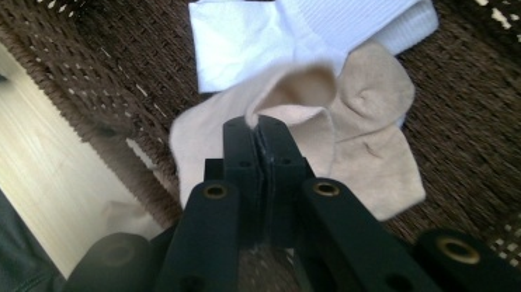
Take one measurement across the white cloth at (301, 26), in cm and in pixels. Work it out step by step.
Physical size: about 18.3 cm
Endpoints: (194, 41), (433, 9)
Size in the image = sqrt((433 - 194)^2 + (41 - 9)^2) = 241 px
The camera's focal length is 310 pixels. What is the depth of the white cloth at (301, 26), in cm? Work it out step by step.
Depth = focal length * physical size / size in the image = 310 * 18.3 / 241 = 23.5 cm
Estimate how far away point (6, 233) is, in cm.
40.2
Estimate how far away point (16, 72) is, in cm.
31.3
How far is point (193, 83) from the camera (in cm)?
27.2
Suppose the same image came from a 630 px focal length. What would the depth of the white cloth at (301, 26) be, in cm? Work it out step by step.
Depth = focal length * physical size / size in the image = 630 * 18.3 / 241 = 47.8 cm
